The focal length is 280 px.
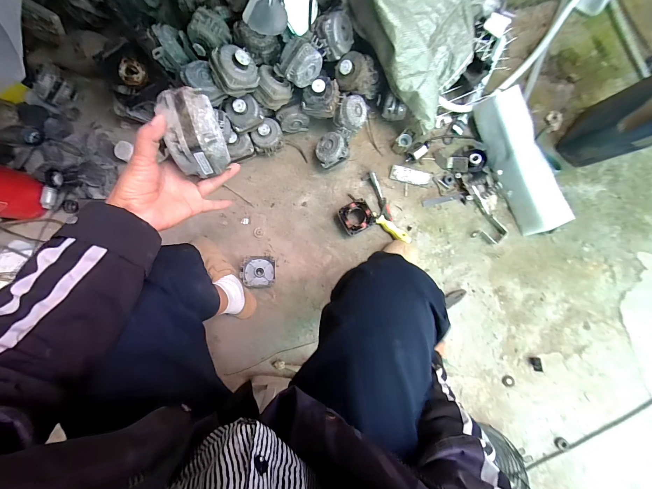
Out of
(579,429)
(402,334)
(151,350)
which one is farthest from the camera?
(579,429)

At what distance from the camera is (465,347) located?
0.738 metres

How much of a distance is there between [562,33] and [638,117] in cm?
38.0

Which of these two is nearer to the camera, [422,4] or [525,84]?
[422,4]

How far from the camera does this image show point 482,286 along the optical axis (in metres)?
0.748

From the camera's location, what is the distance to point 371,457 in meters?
0.195

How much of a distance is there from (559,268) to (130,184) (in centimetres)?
95.9

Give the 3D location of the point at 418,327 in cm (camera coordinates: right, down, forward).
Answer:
(9.6, 8.7, 28.9)

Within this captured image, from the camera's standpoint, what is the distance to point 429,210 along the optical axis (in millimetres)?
764

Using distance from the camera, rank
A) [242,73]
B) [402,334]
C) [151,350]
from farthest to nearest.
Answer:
[242,73], [151,350], [402,334]

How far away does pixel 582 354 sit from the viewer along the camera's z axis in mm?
731

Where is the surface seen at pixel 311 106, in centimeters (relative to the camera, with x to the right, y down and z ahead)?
(-3.5, -33.0, 66.2)

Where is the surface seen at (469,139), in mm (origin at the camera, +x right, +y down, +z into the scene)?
(395, -291, 764)

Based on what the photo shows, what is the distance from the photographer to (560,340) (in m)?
0.735

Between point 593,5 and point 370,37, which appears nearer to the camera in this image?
point 370,37

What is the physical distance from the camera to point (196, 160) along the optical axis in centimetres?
32.6

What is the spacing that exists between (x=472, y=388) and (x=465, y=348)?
0.106 metres

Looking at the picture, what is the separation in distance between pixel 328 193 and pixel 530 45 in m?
0.704

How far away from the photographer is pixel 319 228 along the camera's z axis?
77.2cm

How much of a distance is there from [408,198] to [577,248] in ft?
1.547

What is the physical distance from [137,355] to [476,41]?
1047 mm

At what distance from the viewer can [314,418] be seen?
9.44 inches

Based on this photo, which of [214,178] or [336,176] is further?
[336,176]
